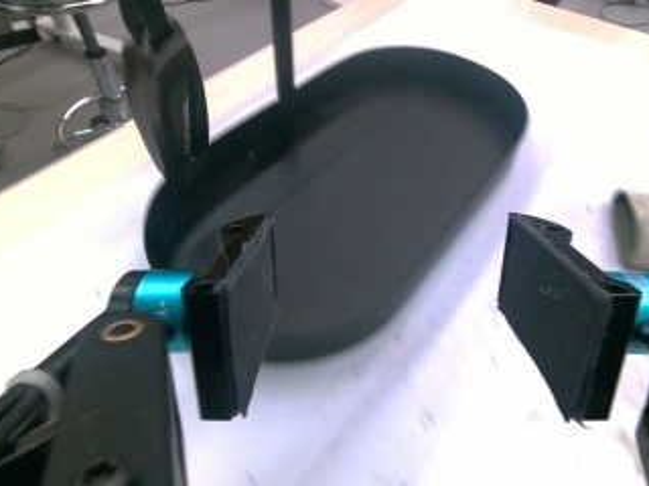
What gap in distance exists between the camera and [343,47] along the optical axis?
17.16 inches

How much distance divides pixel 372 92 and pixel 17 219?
0.889 feet

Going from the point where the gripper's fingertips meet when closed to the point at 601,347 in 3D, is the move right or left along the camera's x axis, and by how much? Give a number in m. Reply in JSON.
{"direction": "right", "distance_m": 0.030}

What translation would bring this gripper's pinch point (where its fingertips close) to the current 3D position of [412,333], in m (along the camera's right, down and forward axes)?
(0.030, 0.041, 0.119)

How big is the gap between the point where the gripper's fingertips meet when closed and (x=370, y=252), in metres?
0.153

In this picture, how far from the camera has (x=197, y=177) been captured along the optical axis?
27.4 cm

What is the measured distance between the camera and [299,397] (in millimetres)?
207

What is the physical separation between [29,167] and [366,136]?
4.184 ft

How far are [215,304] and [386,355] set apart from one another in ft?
0.533

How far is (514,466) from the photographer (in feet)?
0.613

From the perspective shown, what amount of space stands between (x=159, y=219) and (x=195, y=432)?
11.5 centimetres

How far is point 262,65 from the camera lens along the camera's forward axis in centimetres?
43.4

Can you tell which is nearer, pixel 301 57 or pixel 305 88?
pixel 305 88

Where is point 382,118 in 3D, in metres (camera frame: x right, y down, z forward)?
(0.046, -0.099, 0.347)

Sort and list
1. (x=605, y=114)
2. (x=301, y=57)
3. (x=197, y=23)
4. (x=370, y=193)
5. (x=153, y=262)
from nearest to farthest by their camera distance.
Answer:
(x=153, y=262) → (x=370, y=193) → (x=605, y=114) → (x=301, y=57) → (x=197, y=23)

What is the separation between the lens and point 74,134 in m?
1.305

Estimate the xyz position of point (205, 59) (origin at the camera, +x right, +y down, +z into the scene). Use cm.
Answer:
(-43.0, -67.0, 161.9)

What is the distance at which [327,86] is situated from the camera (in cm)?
33.9

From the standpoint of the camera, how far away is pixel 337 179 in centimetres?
30.2

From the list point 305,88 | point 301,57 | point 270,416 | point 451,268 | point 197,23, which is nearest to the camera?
point 270,416

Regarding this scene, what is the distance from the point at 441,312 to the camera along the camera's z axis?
239 mm

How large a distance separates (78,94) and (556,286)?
1.742 m

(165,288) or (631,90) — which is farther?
(631,90)

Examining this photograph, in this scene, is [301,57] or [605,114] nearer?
[605,114]

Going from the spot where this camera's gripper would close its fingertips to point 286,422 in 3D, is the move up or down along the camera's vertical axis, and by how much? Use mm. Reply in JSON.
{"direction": "down", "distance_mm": 75}

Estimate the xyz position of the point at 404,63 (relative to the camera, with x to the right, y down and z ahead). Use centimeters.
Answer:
(6.8, -15.1, 36.5)

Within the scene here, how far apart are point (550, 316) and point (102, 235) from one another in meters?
0.258
